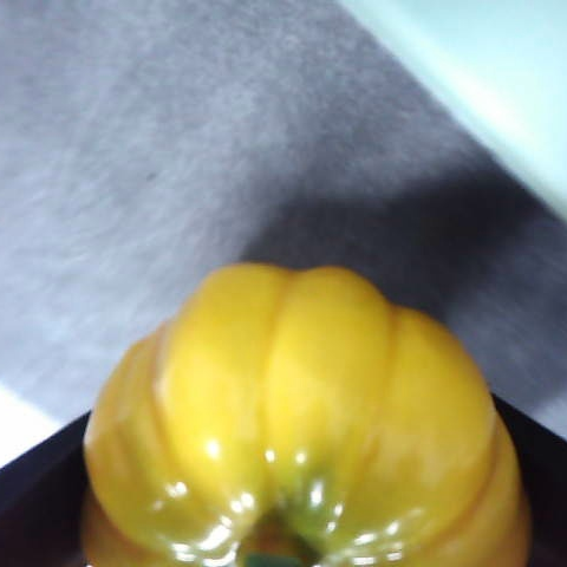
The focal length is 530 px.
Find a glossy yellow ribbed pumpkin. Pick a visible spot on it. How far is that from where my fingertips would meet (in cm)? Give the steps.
Where the fingertips would meet: at (301, 409), depth ≈ 12.3 cm
Glossy yellow ribbed pumpkin: at (302, 418), depth ≈ 7.3 cm
Ahead = object depth - fingertip depth = 7.3 - 12.3 = -5.0 cm
Right of the fingertips ≈ 0.0 cm
Down from the fingertips ≈ -1.1 cm
Total distance = √(ahead² + right² + down²) = √((-5.0)² + 0.0² + (-1.1)²) = 5.1 cm
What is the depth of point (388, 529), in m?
0.07
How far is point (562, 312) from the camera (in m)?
0.13
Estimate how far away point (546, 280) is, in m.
0.13
